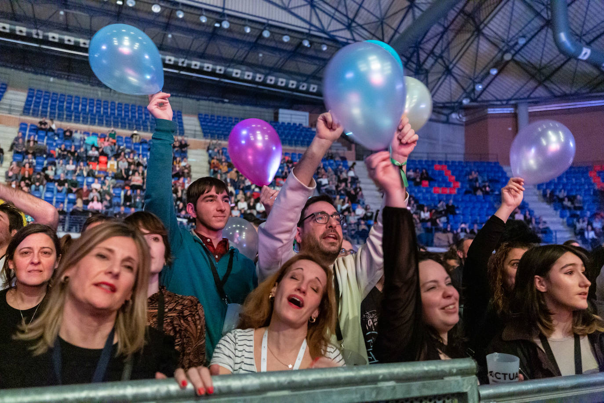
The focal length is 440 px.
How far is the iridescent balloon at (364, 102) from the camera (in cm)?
137.8
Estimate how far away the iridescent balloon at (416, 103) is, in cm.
223.6
